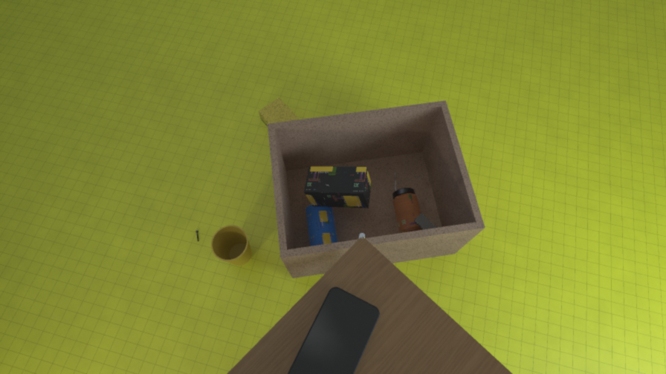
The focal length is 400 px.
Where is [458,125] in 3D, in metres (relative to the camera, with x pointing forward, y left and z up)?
(1.118, -0.352, 0.172)

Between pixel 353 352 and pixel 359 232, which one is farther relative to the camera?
pixel 359 232

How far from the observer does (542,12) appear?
127.9 cm

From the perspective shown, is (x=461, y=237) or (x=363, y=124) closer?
(x=461, y=237)

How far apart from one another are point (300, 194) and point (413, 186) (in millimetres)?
297

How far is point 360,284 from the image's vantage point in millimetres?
550

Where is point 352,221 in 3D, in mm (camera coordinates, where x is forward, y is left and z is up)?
(1009, -50, -88)

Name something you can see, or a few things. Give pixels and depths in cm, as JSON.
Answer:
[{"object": "can", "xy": [320, 225], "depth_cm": 93.7}, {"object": "box", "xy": [338, 186], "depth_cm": 87.7}, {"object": "cup", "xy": [231, 245], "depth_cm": 97.7}, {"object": "jar", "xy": [406, 209], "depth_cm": 95.7}]

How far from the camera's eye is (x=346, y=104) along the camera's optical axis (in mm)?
1150

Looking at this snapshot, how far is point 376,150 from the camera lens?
1.033m

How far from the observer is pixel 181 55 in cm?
122.6

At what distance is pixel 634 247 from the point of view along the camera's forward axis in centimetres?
97.9

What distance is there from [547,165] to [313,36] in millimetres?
782

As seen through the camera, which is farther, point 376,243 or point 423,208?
point 423,208

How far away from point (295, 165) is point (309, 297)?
54.5 centimetres

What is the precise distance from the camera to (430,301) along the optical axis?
0.540 m

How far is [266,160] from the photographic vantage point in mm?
1082

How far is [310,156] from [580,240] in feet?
2.312
